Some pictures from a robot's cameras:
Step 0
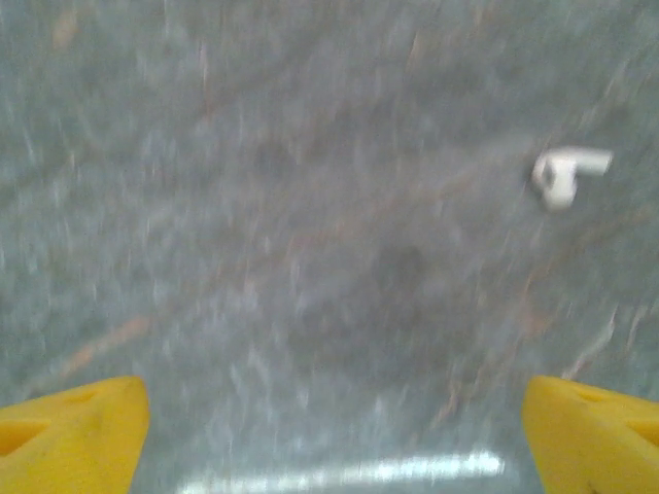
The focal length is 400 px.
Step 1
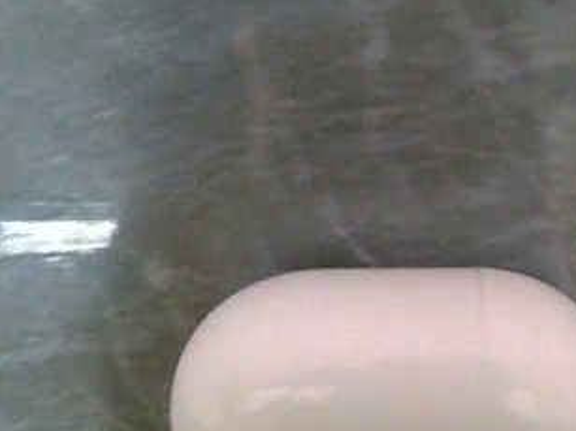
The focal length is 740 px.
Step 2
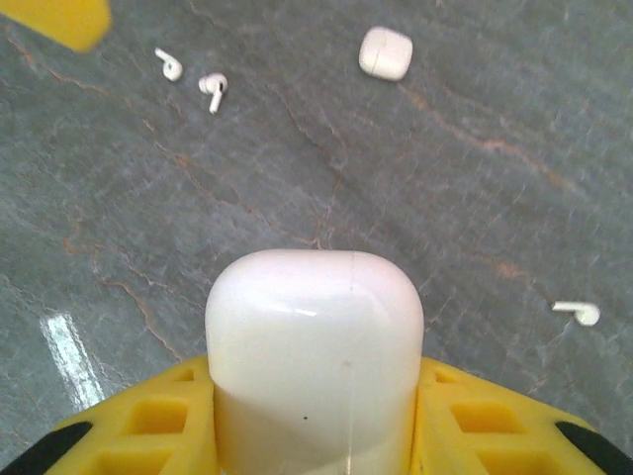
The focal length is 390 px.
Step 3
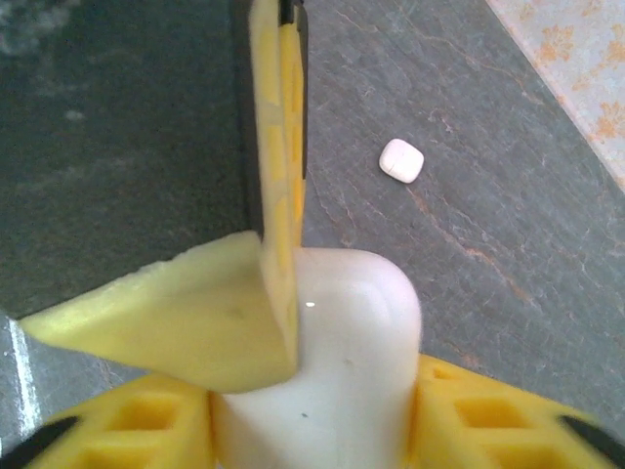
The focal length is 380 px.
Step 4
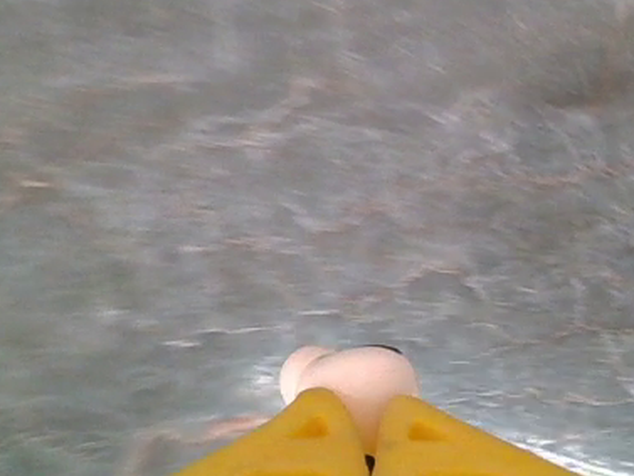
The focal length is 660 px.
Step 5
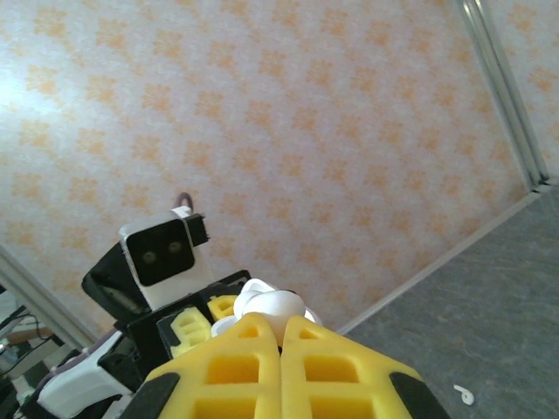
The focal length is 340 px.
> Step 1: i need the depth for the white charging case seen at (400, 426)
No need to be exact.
6 centimeters or so.
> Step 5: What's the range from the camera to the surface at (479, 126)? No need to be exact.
Roughly 76 centimeters from the viewpoint.
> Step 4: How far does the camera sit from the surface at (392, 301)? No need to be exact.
About 18 centimeters.
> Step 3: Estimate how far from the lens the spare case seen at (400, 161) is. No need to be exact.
The camera is 40 centimeters from the spare case seen at (400, 161).
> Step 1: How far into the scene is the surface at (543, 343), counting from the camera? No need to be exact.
Maybe 7 centimeters.
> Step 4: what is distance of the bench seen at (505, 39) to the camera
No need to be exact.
16 centimeters, roughly.
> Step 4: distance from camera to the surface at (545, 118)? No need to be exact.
16 centimeters, roughly.
